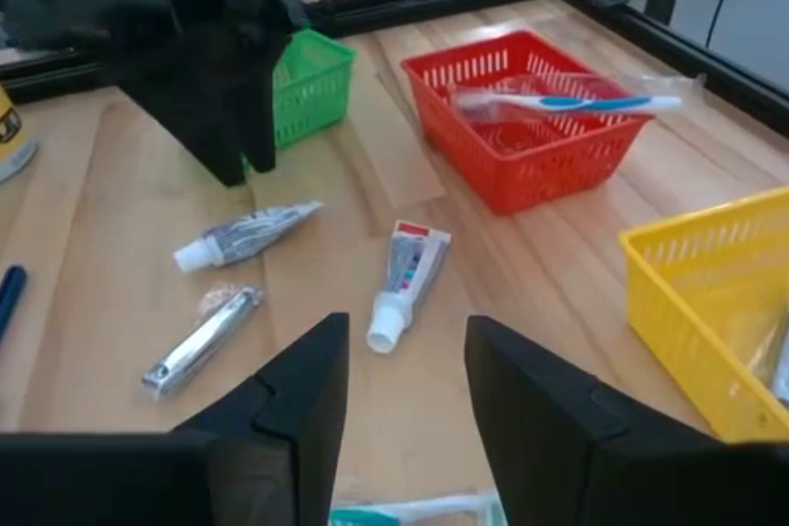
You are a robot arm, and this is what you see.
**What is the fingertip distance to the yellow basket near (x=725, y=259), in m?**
0.233

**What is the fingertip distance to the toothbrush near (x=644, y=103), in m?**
0.273

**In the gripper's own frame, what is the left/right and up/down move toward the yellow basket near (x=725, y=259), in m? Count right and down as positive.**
[0.174, 0.043]

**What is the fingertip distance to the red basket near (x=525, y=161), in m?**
0.219

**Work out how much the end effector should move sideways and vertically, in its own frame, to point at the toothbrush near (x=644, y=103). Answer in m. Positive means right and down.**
[0.155, -0.029]

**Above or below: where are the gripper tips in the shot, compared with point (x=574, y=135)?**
below

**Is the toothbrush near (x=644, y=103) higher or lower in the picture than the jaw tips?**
higher

